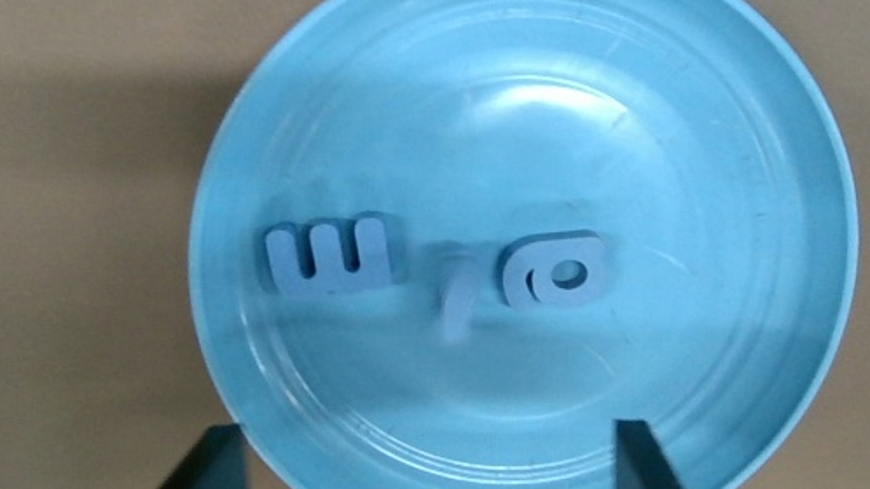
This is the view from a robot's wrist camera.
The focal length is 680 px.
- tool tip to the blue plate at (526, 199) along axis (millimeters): 58
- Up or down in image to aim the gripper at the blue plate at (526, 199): up
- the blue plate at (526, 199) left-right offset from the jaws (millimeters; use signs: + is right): 28
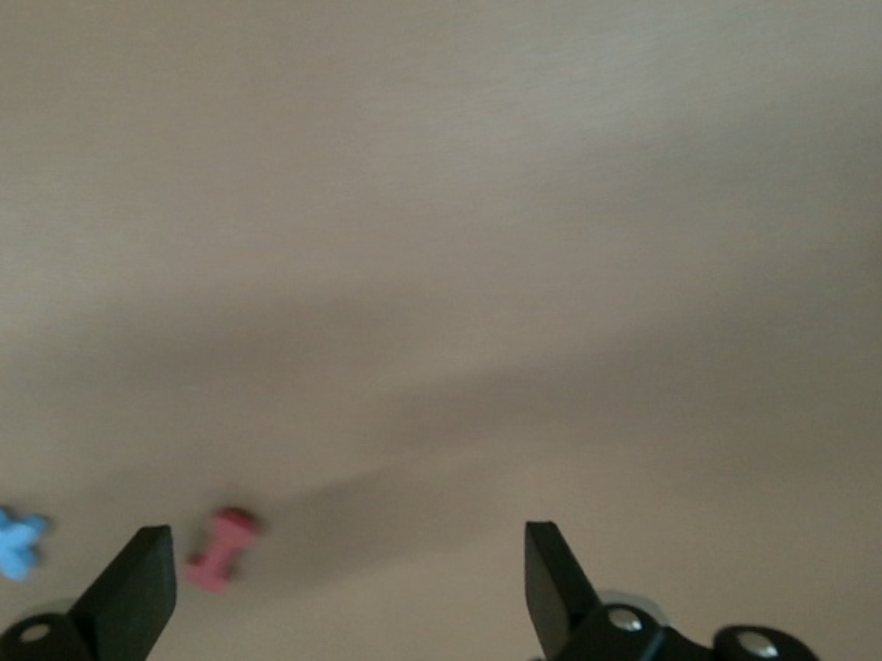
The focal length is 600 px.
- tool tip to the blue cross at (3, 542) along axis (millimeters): 67
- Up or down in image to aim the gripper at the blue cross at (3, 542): down
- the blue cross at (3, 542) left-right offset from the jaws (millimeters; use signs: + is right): -140
